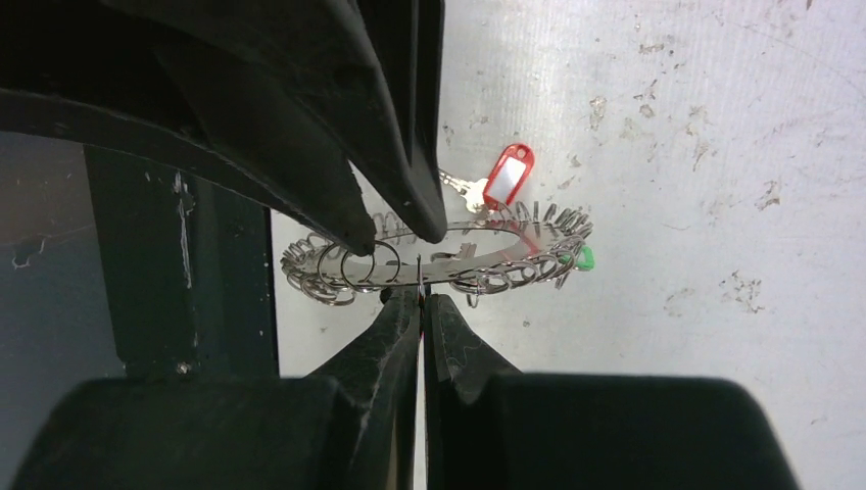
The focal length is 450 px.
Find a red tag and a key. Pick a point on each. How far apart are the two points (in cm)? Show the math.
Red tag: at (510, 174), depth ≈ 30.3 cm
Key: at (470, 189), depth ≈ 31.1 cm
Offset across the image ≈ 2.8 cm
Depth offset = 31.1 - 30.3 = 0.8 cm
Straight-line distance = √(offset across the image² + depth offset²) = √(2.8² + 0.8²) = 2.9 cm
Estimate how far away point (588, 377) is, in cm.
3.4
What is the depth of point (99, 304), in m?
0.353
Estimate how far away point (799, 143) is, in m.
0.291
